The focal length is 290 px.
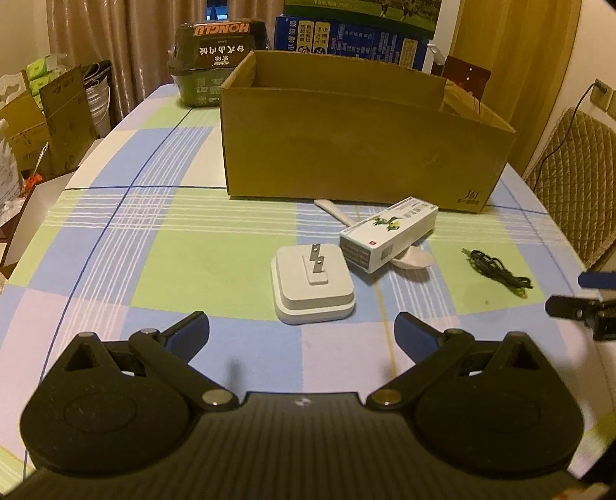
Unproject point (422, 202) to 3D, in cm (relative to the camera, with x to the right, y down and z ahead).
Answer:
(12.9, -5.3, 30.4)

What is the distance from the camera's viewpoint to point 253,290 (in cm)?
24.4

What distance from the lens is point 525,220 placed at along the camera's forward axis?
1.191 ft

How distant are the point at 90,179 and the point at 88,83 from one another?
3.490 feet

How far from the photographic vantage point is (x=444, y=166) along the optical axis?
294 mm

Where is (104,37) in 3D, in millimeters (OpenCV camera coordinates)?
(-1044, -1079, 876)

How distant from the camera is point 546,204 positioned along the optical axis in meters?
0.71

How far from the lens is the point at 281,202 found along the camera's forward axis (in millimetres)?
326

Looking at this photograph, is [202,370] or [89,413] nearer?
[89,413]

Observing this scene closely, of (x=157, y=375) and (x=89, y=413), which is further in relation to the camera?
(x=157, y=375)

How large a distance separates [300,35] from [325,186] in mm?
313

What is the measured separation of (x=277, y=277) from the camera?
0.23 meters

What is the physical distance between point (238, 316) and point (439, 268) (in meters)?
0.20

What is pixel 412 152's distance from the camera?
0.919 ft

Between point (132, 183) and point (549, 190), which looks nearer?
point (132, 183)

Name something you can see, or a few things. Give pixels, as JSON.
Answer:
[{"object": "quilted tan chair", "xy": [575, 161]}]

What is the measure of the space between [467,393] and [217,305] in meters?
0.21

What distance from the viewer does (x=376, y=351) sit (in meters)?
0.21
